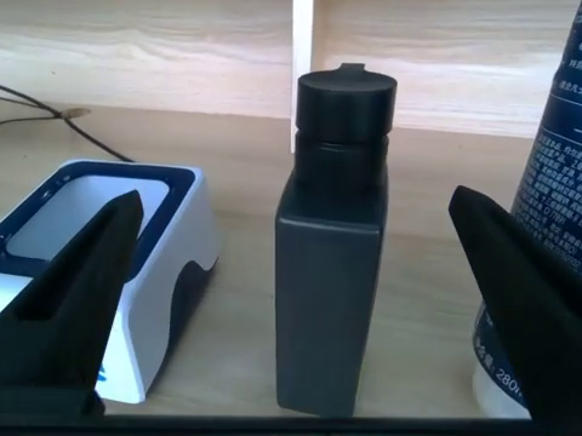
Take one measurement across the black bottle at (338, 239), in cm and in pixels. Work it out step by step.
Actual span ≈ 3.2 cm
Edges: (275, 231), (381, 245)
Span in pixels = sqrt((381 - 275)^2 + (245 - 231)^2) = 107 px
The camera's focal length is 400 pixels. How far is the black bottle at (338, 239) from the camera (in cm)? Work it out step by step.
Depth = focal length * actual span / span in pixels = 400 * 3.2 / 107 = 12.0 cm
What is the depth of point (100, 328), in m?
0.088
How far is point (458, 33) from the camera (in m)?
0.361
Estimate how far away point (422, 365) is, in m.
0.178
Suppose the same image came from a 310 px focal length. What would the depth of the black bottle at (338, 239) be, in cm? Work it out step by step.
Depth = focal length * actual span / span in pixels = 310 * 3.2 / 107 = 9.3 cm
